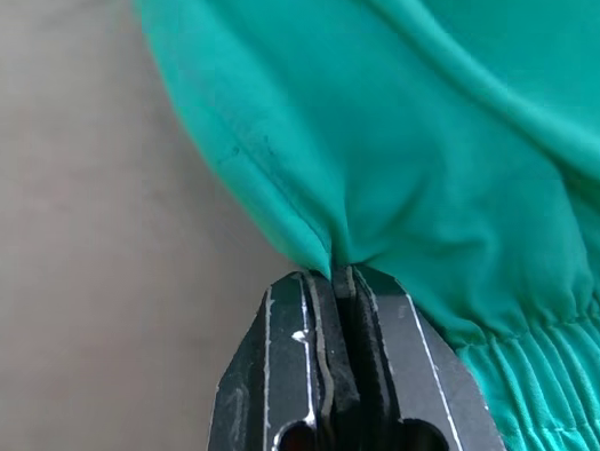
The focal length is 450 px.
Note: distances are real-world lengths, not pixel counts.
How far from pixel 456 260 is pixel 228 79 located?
64 mm

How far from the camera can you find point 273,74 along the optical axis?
9.8 cm

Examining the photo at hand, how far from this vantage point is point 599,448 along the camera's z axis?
0.274 ft

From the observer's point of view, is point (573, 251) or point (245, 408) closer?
point (245, 408)

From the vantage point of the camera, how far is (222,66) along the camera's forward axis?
0.323ft

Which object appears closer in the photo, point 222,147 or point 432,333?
point 432,333

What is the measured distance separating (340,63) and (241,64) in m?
0.02

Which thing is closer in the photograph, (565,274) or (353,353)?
(353,353)

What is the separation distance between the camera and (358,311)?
77 mm

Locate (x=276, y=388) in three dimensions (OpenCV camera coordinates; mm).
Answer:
(-3, 22, 61)

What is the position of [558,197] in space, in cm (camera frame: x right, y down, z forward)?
(5.8, -0.6, 10.1)

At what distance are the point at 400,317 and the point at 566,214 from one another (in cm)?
5.4

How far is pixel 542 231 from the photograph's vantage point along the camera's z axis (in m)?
0.10

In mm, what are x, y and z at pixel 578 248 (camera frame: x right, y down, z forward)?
(62, 5, 100)

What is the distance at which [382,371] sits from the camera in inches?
2.53

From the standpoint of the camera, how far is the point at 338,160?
9.8 centimetres

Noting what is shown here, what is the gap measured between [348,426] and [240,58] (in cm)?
7.7

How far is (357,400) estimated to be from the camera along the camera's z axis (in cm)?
6.3

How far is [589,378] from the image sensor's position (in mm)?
92

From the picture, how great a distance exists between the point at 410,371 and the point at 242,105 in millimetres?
62

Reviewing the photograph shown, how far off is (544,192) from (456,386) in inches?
2.29
